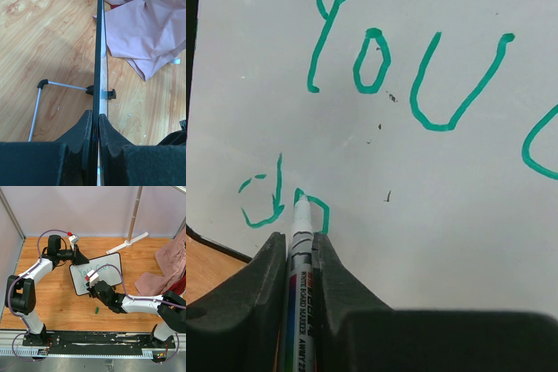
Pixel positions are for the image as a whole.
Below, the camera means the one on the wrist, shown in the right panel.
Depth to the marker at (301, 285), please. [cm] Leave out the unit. 11.5
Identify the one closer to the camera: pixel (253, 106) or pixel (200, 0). pixel (200, 0)
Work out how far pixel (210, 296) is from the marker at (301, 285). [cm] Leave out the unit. 3.6
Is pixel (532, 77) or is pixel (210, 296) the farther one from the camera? pixel (532, 77)
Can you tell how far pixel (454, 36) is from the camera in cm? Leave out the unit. 15.4
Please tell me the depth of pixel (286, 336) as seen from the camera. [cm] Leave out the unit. 10.1
